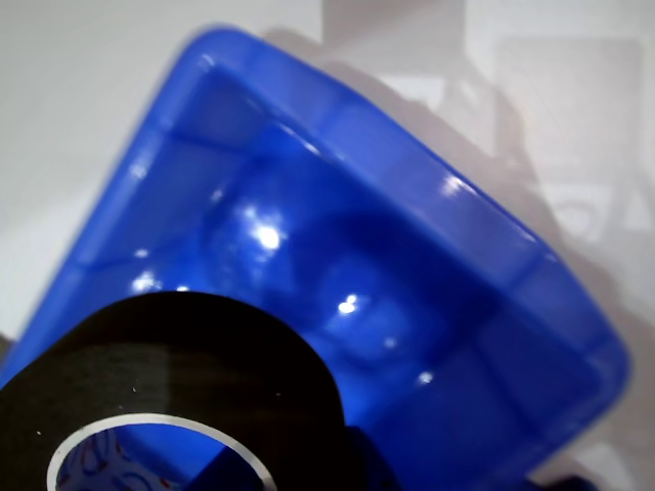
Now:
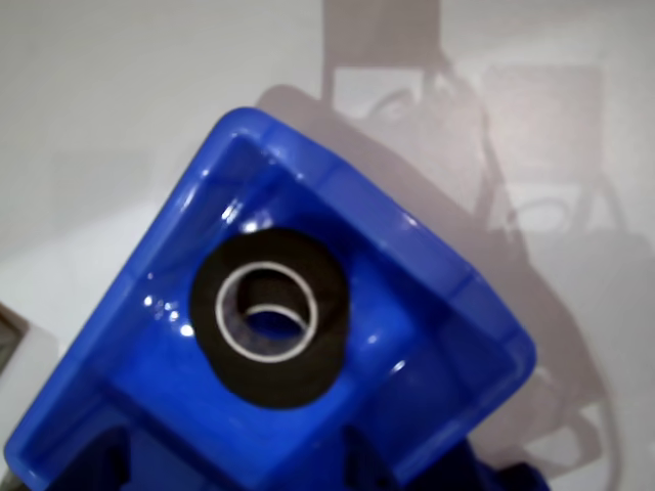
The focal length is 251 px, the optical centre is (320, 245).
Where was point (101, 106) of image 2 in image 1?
[46, 84]
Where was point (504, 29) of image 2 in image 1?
out of view
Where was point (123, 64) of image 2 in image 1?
[64, 31]
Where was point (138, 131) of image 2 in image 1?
[87, 109]
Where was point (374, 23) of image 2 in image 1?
out of view
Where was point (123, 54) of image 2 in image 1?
[63, 19]
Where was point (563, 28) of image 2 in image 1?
out of view
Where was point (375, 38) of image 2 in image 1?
out of view
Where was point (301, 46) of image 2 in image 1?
out of view
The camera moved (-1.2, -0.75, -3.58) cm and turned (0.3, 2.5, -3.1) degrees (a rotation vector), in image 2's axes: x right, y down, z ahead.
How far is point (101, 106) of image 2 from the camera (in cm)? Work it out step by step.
Match in image 1: (46, 84)
Lens distortion: too large to triangulate
Depth by eye ≈ 17.8 cm
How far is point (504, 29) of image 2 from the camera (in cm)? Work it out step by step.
Match in image 1: out of view, so can't triangulate
Depth by eye ≈ 14.4 cm
